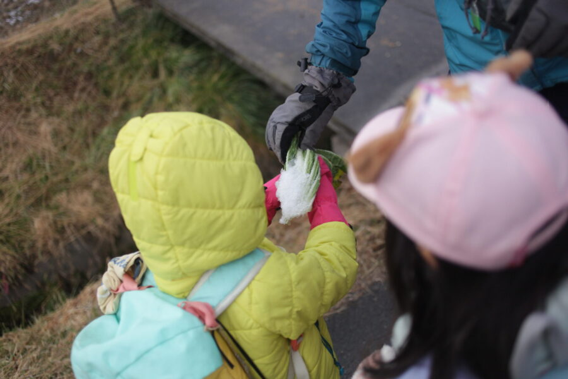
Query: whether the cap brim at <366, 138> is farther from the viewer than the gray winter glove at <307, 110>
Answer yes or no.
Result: No.
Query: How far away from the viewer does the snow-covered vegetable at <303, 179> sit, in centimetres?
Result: Estimated at 137.8 cm.
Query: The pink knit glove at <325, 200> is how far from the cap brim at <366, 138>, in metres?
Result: Best guess: 0.417 m.
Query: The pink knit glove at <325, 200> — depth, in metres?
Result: 1.396 m or so.
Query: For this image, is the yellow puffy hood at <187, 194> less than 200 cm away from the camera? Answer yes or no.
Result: Yes.
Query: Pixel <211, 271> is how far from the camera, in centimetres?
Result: Approximately 119.4 cm.
